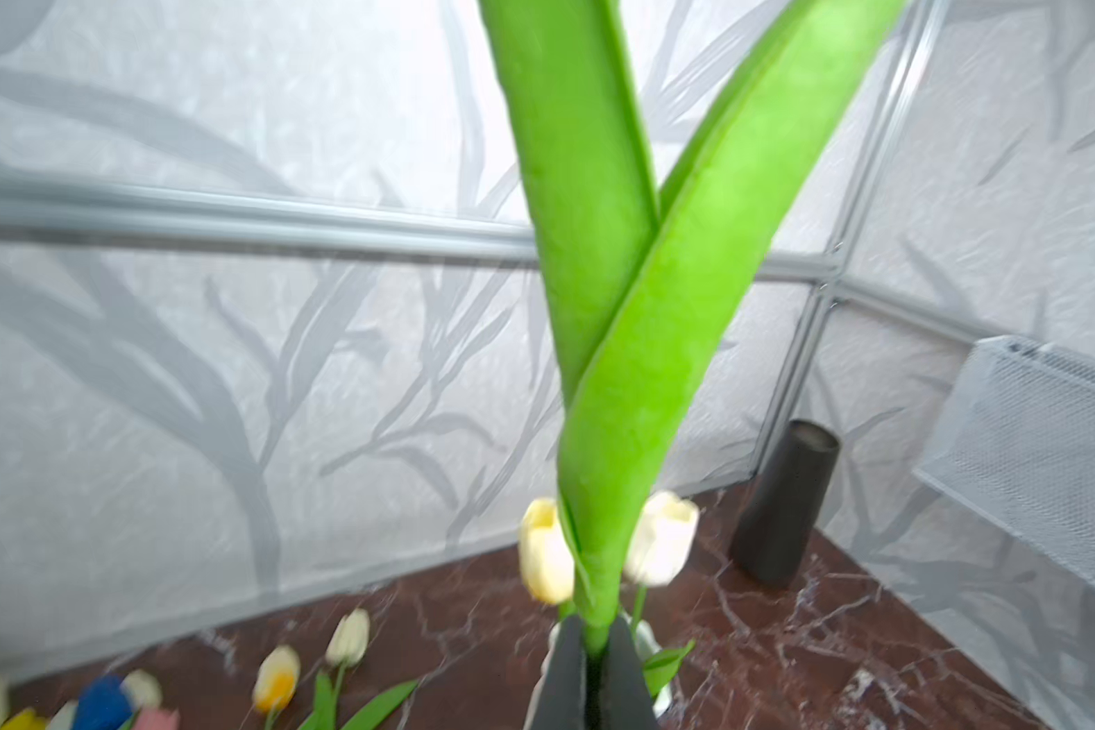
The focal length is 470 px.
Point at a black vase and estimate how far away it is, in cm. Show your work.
Position in the image: (778, 519)
Opposite edges: (756, 579), (814, 423)
Span in the image = √((814 - 756)² + (579 - 423)²) = 166 px
Real span ≈ 22.0 cm
Distance from the camera = focal length · real span / span in the image = 470 · 22.0 / 166 = 62.3 cm
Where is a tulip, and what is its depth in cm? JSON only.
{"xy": [347, 643], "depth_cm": 45.6}
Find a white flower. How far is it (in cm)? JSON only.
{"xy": [667, 524], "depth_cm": 22.5}
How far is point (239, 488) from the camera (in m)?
0.472
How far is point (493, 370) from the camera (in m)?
0.567
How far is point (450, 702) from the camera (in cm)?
45.4
